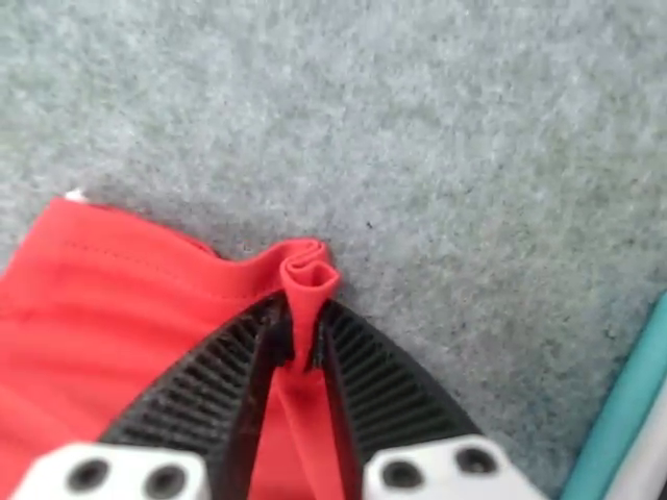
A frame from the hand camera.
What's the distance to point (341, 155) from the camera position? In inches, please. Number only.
5
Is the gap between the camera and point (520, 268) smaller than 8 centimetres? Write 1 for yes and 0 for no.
0
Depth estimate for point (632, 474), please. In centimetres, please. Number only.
11
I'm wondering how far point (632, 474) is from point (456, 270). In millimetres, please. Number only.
60
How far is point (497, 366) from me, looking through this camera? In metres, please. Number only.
0.13
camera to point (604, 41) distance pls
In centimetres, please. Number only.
11
